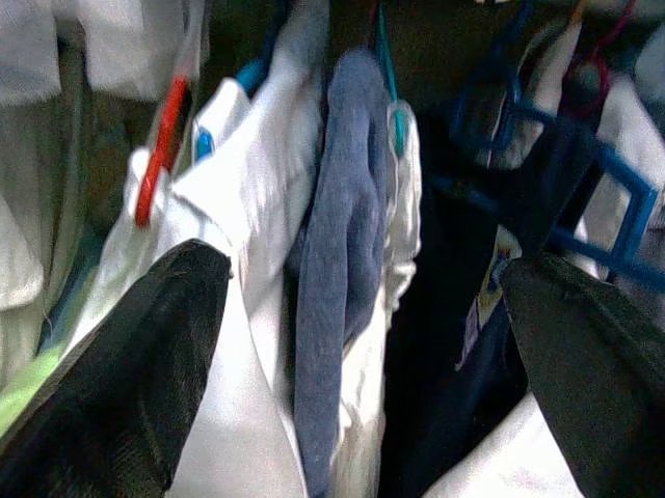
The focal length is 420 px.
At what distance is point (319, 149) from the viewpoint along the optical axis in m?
0.245

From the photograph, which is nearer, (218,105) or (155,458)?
(155,458)

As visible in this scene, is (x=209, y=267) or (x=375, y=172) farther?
(x=375, y=172)

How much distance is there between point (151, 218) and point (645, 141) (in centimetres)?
27.9

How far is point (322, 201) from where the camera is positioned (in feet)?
0.635

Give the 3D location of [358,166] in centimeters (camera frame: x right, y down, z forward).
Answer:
(1.1, -3.4, 18.4)

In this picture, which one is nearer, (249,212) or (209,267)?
(209,267)

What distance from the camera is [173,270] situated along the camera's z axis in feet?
0.262

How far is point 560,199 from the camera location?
0.243m

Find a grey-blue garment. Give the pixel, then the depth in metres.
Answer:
(339,238), 0.193 metres

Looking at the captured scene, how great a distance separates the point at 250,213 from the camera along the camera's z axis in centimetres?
17.4

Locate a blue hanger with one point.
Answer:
[612,218]

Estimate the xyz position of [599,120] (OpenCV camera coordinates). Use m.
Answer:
(0.196, -0.091, 0.308)

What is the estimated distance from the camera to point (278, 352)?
232mm

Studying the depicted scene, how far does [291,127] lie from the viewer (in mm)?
229

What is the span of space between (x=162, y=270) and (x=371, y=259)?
0.138m

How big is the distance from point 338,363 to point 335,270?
0.067 meters

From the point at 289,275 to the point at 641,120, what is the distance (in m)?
0.248

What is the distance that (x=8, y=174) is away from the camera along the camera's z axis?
327 millimetres
